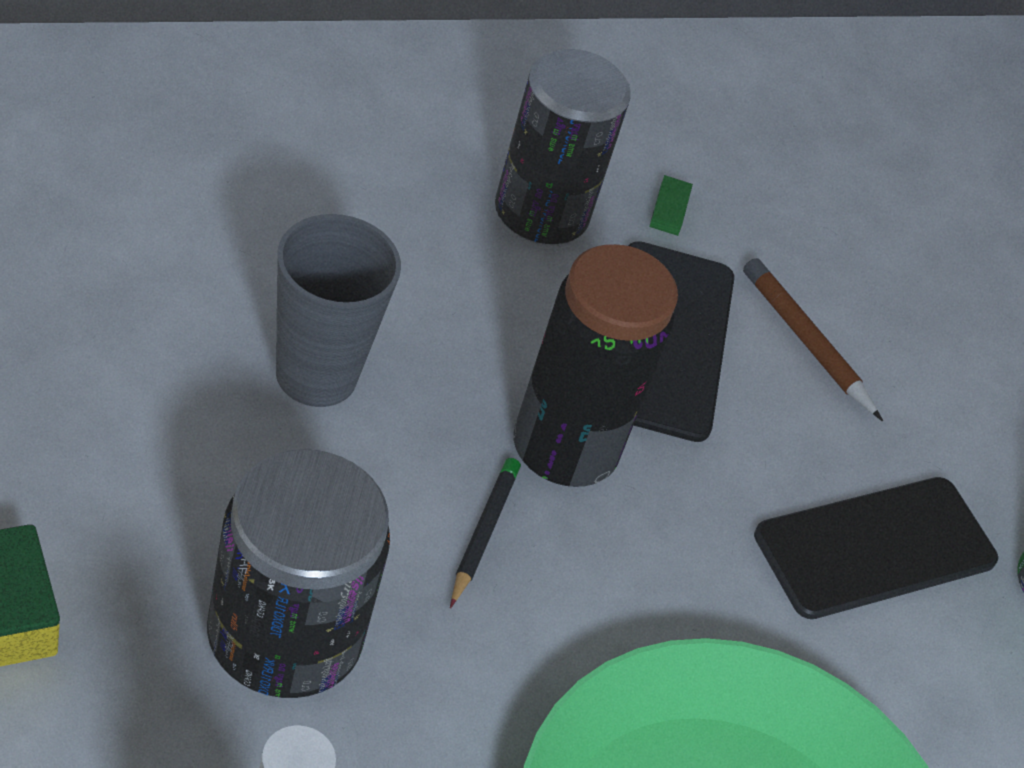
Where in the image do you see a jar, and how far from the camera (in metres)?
(297, 573), 1.028 metres

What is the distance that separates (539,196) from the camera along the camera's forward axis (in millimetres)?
1338

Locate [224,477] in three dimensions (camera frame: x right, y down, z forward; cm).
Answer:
(-16.8, 5.5, 120.3)

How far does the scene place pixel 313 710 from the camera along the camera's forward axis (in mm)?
1117

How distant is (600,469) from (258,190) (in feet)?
1.01

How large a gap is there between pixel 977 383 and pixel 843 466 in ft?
0.44

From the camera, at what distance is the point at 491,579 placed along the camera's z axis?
1195mm

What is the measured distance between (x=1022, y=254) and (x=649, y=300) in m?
0.43

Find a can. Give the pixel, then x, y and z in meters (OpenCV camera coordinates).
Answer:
(561,146), at (0.031, -0.150, 1.302)

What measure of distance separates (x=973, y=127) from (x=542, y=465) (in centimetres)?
51.0

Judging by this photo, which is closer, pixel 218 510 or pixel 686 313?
pixel 218 510

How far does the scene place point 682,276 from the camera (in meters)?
1.37

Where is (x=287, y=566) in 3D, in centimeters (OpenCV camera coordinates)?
(-11.2, 9.1, 102.8)

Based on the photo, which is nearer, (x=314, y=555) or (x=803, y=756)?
(x=314, y=555)

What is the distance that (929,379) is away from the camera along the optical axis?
1368 mm

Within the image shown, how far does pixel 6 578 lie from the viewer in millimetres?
1089

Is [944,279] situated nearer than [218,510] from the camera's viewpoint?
No

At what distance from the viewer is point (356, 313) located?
1173 millimetres

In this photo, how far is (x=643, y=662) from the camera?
113.2 cm
